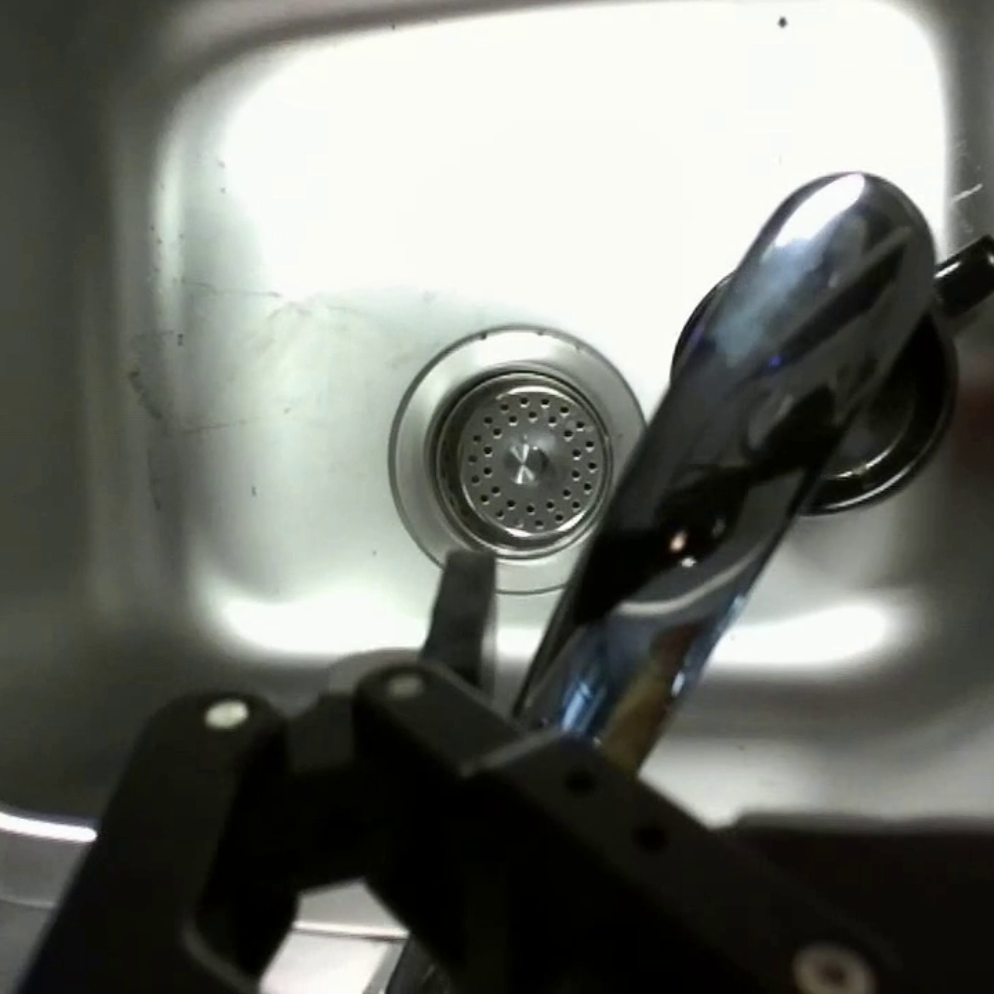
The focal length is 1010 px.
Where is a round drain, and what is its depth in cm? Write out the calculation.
Position in the image: (522, 446)
Endpoints: (514, 373), (533, 550)
Size in the image = √((533 − 514)² + (550 − 373)²) = 178 px
Real size ≈ 8.2 cm
Depth = focal length × real size / size in the image = 1010 × 8.2 / 178 = 46.5 cm
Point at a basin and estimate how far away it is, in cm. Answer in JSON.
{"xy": [191, 211], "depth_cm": 48.4}
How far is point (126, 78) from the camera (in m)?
0.470
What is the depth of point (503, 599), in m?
0.472
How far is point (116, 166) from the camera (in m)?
0.475
